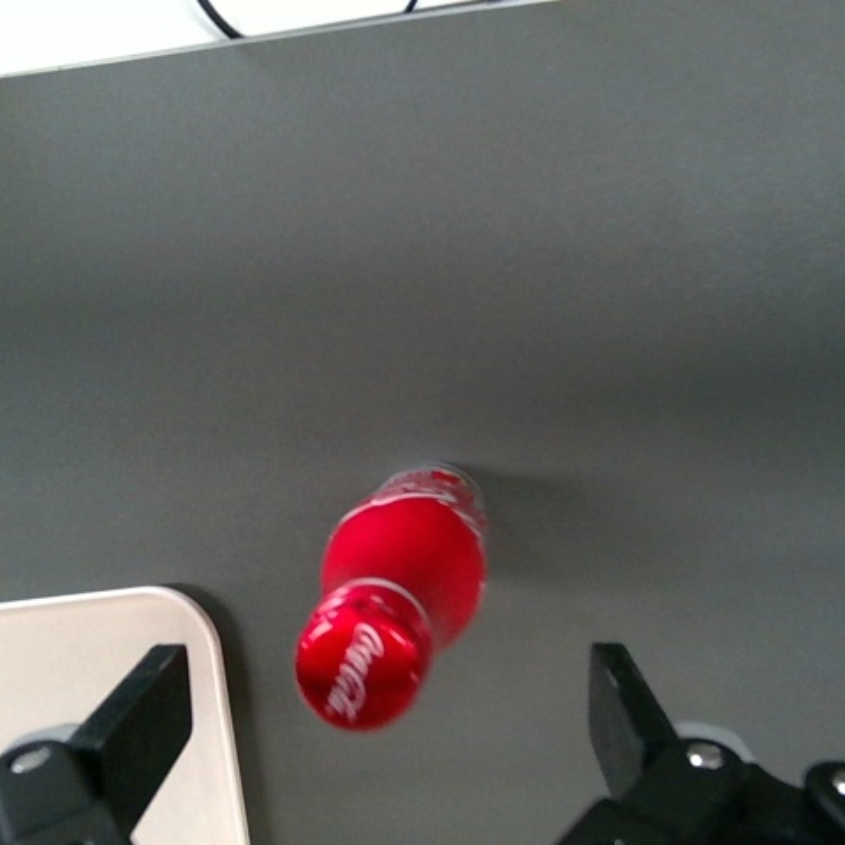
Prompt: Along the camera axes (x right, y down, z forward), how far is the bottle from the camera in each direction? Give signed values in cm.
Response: (-0.5, 3.3, 16.6)

